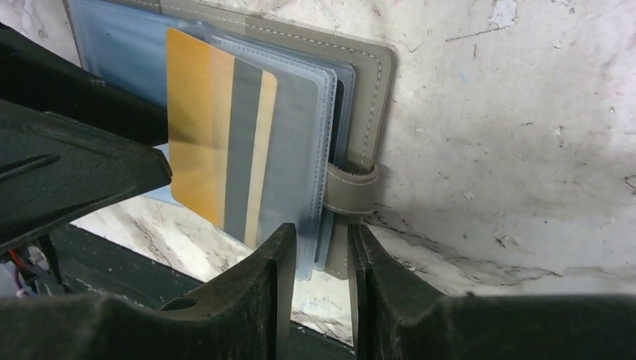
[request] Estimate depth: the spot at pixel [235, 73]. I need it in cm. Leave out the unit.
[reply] 14.0
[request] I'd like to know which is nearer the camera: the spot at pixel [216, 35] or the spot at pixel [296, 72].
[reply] spot at pixel [296, 72]
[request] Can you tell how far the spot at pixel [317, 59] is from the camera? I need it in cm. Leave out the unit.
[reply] 13.4
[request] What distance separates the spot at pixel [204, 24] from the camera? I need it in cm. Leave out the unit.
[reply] 15.5
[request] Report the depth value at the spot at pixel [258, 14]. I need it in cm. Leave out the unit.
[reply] 14.2
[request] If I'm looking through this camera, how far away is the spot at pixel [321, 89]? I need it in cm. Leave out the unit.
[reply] 12.2
